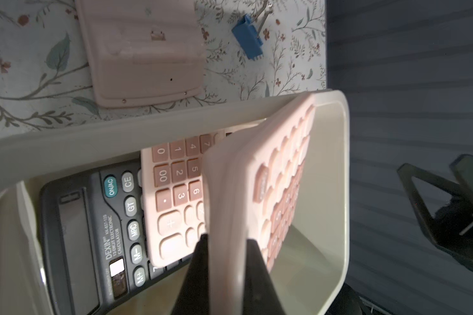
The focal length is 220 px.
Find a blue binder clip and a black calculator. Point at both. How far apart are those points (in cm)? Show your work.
Blue binder clip: pixel (246, 32), depth ≈ 30.3 cm
Black calculator: pixel (99, 268), depth ≈ 17.6 cm
Difference across the image ≈ 27.0 cm
Depth difference = 30.3 - 17.6 = 12.7 cm
Total distance = sqrt(difference across the image^2 + depth difference^2) = sqrt(27.0^2 + 12.7^2) = 29.8 cm
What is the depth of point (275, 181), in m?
0.117
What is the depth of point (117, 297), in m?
0.187
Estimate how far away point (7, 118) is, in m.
0.167
